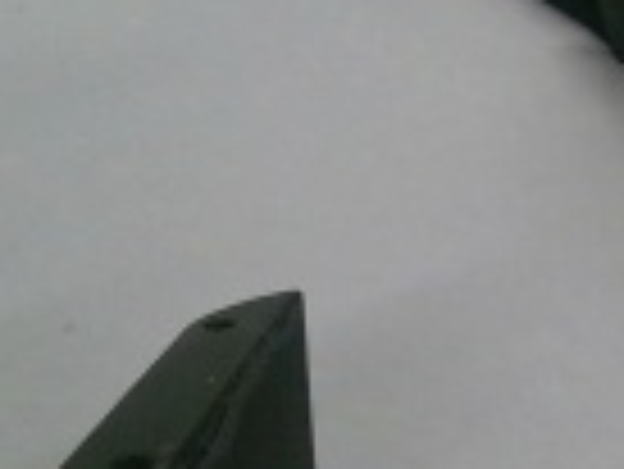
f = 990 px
Operator: What depth would a depth sensor at the camera report for the surface at <52, 107>? (Unit: metres)
Robot: About 0.191 m.
Operator: Please report the distance between the lens and the surface at <576, 66>. (Unit: metres)
Robot: About 0.233 m.
Operator: Guess how far the surface at <284, 70> is from the lens. (Unit: metres)
Robot: About 0.210 m.
Operator: The surface at <284, 70> is how far from the surface at <52, 107>? (Unit: metres)
Robot: About 0.045 m.
Operator: Of the surface at <352, 243> and the surface at <207, 457>, is the latter farther from the camera? (yes/no)
Robot: No.
Operator: Find the real distance, not the image one, between the surface at <352, 243> and the surface at <234, 202>. (Unit: metres)
Robot: About 0.023 m.
Operator: I'd like the distance from the camera to the surface at <576, 393>. (Unit: metres)
Robot: About 0.182 m.
Operator: Measure the straight-line distance from the surface at <576, 393> to the surface at <576, 66>. (Unit: metres)
Robot: About 0.088 m.
